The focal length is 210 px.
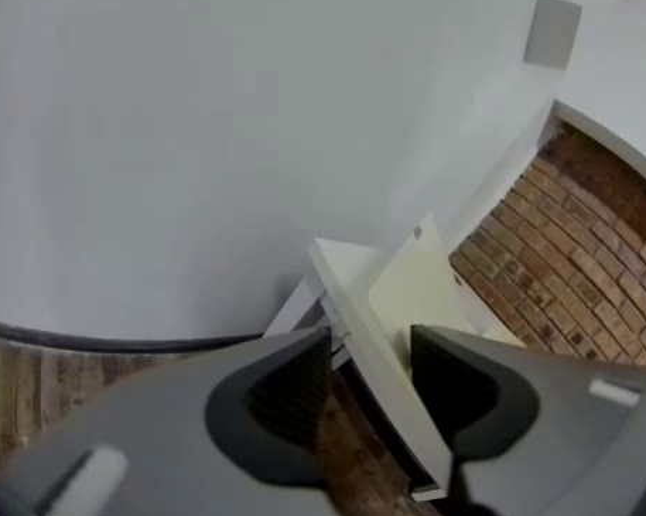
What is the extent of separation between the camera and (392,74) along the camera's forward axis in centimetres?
29.3

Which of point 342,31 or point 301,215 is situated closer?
point 342,31

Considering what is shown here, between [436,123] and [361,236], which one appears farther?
[361,236]

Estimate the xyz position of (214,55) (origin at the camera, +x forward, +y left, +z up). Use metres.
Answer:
(0.207, 0.167, 0.263)

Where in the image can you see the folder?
(416, 284)

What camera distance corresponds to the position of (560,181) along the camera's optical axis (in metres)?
0.390

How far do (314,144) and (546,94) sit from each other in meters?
0.692

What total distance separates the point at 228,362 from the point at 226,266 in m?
0.533

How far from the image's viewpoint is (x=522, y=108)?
33.9 centimetres

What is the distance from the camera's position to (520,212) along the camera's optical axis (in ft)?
1.650

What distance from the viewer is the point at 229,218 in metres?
0.450

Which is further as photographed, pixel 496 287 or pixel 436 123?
pixel 496 287

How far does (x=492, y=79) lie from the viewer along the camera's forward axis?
1.108 feet

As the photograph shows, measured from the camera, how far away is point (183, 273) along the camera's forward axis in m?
0.517

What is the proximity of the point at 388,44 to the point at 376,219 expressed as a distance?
1.508 feet

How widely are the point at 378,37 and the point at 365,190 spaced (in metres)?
0.341

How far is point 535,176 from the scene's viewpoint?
1.498 feet

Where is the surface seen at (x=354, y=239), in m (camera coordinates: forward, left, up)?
(0.654, -0.096, 0.057)
